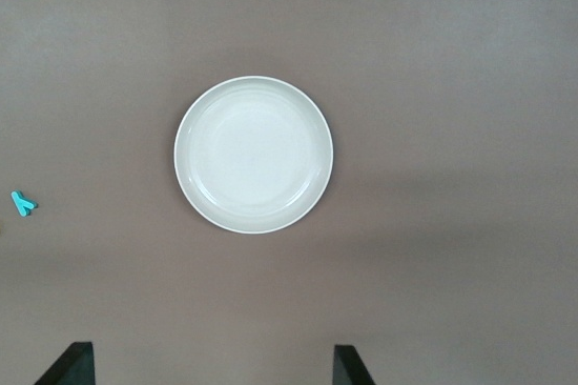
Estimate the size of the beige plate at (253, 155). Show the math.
Physical size ≈ 20.0 cm
Edges: (173, 155), (333, 155)
Size in pixels = 333 − 173 = 160 px
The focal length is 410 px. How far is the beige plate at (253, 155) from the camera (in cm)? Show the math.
Depth = focal length × physical size ÷ size in pixels = 410 × 20.0 ÷ 160 = 51.2 cm
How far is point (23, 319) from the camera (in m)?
0.597
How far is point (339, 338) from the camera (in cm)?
60.8
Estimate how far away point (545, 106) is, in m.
0.517
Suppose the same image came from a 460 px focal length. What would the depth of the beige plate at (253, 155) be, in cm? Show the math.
Depth = focal length × physical size ÷ size in pixels = 460 × 20.0 ÷ 160 = 57.5 cm
